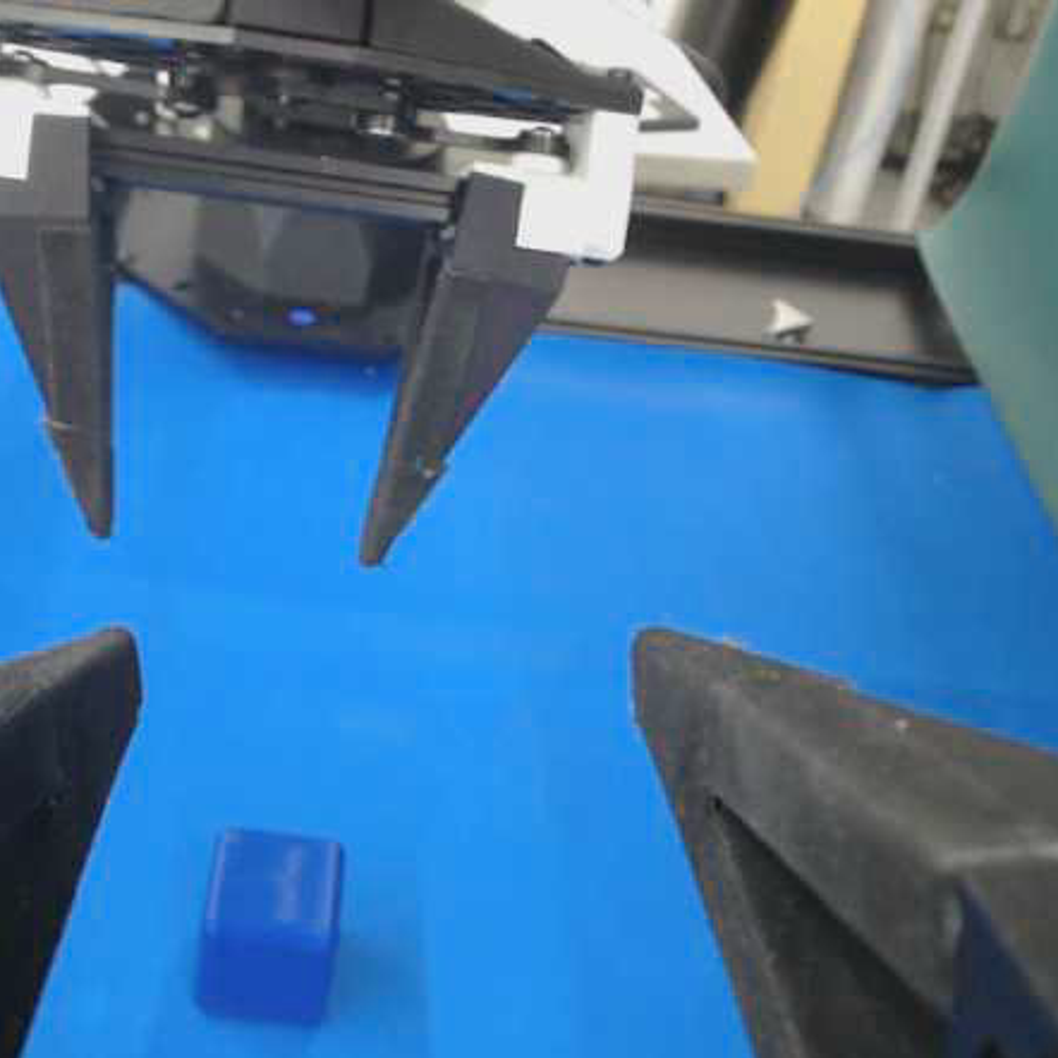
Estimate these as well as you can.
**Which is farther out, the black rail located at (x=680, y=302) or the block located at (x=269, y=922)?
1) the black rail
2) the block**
1

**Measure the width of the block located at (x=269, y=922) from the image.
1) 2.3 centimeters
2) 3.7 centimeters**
2

